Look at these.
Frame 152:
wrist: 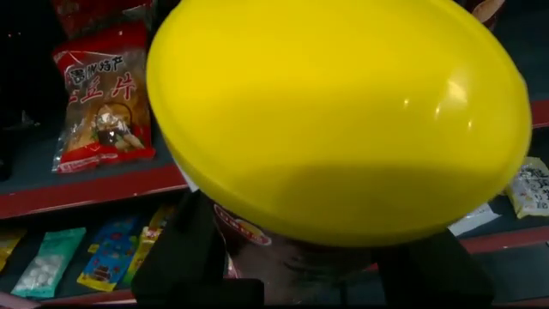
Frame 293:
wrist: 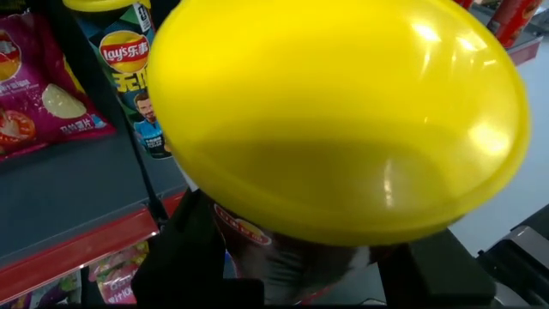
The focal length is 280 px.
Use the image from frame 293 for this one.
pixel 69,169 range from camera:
378 mm
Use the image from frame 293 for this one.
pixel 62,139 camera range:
400 mm
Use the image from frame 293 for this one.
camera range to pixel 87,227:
319 mm
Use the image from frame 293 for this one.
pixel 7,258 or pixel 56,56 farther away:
Pixel 56,56
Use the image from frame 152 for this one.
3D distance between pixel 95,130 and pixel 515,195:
973 mm
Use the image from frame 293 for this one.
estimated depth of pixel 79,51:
448 mm
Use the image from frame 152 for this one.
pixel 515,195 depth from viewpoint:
735 mm
